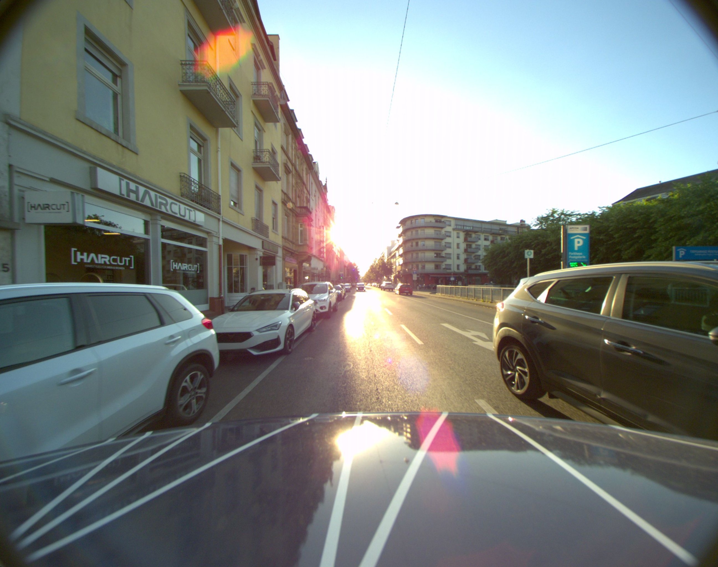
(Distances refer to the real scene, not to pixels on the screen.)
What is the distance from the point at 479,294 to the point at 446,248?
47.8m

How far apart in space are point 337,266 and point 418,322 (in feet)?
198

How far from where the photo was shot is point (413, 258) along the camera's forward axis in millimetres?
62139

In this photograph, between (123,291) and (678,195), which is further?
(678,195)

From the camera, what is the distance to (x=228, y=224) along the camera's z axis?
1193 cm

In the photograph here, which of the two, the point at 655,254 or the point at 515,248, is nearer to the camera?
the point at 655,254

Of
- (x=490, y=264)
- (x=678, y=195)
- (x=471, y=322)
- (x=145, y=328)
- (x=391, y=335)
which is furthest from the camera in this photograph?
(x=490, y=264)

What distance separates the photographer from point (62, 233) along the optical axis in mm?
4653

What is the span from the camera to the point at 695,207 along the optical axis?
14113 mm

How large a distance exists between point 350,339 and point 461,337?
128 inches

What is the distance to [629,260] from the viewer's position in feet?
62.5

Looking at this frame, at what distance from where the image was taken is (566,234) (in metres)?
11.3

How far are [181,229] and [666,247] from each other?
25660 mm

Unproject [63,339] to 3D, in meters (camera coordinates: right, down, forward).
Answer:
(-2.19, 0.39, 1.86)

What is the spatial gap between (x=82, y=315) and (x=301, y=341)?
5.68 m

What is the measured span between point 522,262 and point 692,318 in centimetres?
3237

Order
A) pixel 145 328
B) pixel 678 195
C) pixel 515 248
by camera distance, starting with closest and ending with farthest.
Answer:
pixel 145 328, pixel 678 195, pixel 515 248

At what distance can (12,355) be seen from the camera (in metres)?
1.68

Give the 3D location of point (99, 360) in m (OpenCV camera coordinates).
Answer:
(-2.15, 0.61, 2.07)

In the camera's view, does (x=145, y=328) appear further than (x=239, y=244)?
No

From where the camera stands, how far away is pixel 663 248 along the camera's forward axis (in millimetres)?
15361

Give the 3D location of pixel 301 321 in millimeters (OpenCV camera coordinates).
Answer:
(-1590, 951, 6815)

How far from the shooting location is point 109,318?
7.20ft
